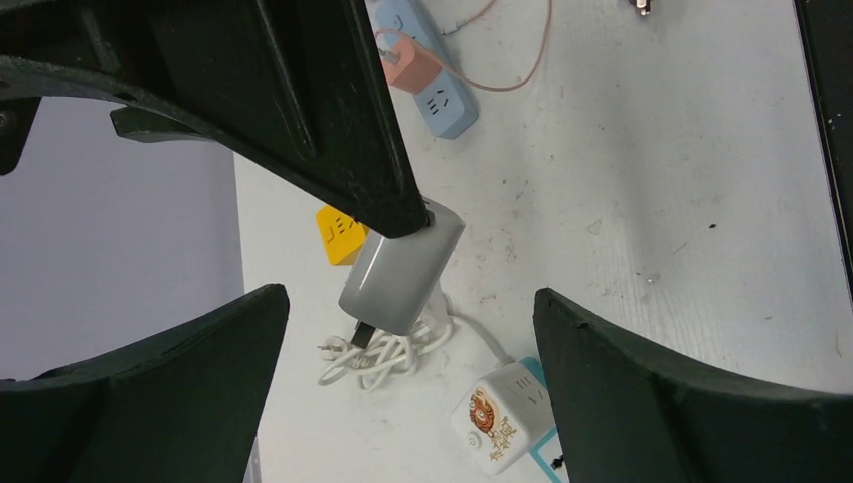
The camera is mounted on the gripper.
Q1. Seen from the camera, to align the gripper with the white adapter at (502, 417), should I move the gripper left or right?
A. left B. right
A1. B.

Q2. Measuring distance in pixels from the image's bottom edge, which of the white adapter or the light blue power strip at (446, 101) is farther?
A. the light blue power strip B. the white adapter
A2. A.

Q3. If someone viewed this photo upside down, would the light blue power strip look higher than the white adapter to them?
A. yes B. no
A3. B.

Q4. Gripper shoves the white adapter sideways, camera view: which way does it go, right or left?
A. left B. right
A4. B.

